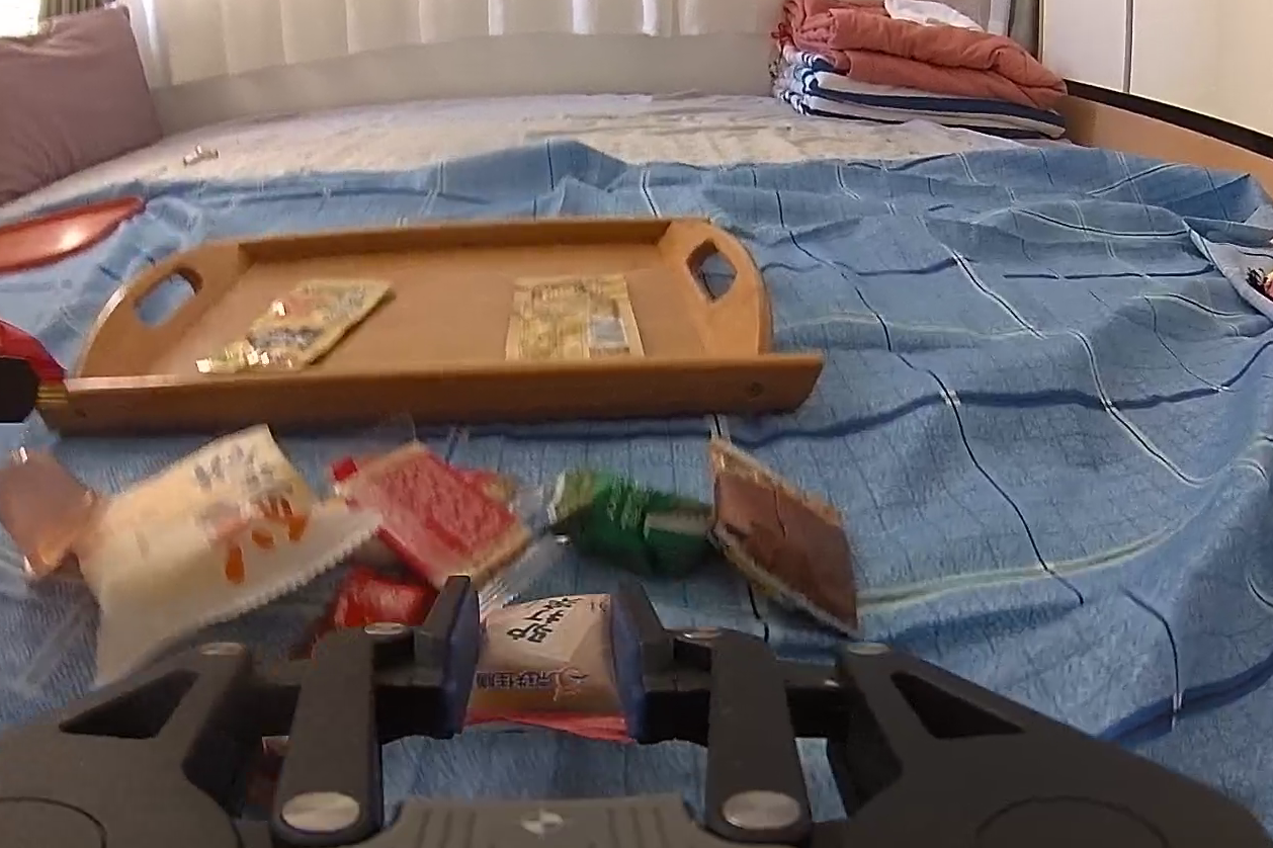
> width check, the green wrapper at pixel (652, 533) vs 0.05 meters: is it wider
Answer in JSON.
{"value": false}
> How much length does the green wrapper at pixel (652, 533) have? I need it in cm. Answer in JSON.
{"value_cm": 5.2}
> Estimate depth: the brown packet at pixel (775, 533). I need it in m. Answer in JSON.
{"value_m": 0.212}
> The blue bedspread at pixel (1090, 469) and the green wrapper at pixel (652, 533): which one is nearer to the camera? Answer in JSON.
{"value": "green wrapper"}
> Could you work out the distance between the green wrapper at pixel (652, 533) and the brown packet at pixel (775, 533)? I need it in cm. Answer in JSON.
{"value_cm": 3.7}
